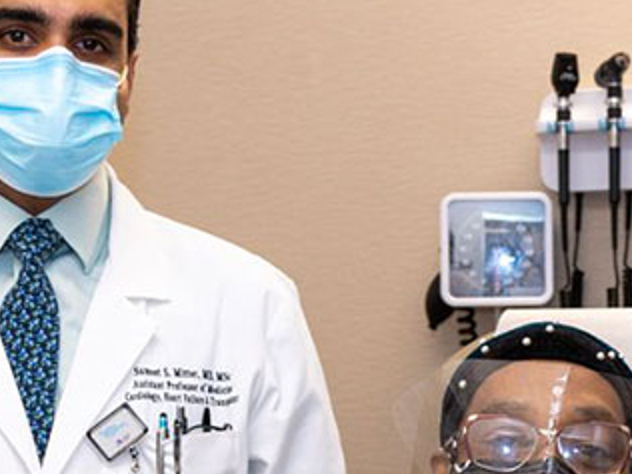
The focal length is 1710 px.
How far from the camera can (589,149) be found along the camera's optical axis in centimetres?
231

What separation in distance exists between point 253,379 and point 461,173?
0.82 m

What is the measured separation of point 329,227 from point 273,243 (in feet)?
0.30

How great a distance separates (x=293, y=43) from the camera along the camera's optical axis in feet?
8.31

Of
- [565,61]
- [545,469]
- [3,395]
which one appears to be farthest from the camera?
[565,61]

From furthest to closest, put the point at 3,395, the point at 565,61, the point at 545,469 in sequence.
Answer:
the point at 565,61 > the point at 3,395 > the point at 545,469

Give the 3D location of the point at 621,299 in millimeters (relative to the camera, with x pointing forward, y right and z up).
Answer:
(2293, 410, -83)

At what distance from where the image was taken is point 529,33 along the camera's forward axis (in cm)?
240

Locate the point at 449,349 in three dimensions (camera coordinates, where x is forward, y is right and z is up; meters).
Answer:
(2.41, 0.19, -0.16)

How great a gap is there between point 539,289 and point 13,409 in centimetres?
92

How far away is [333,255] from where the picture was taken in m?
2.48

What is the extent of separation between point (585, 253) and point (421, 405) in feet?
2.62

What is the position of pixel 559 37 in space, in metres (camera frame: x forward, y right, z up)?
(2.38, 0.34, 0.28)

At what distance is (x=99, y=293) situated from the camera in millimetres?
1677

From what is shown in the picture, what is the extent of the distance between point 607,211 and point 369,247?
0.35 meters

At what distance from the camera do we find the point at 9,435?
5.24 feet

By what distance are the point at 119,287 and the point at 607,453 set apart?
1.77ft

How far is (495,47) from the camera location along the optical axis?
2417mm

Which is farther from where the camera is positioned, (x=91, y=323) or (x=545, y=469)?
(x=91, y=323)

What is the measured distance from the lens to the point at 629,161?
2.29m

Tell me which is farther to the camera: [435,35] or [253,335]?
[435,35]

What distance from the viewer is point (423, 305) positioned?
95.5 inches

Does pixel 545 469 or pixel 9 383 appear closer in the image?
pixel 545 469
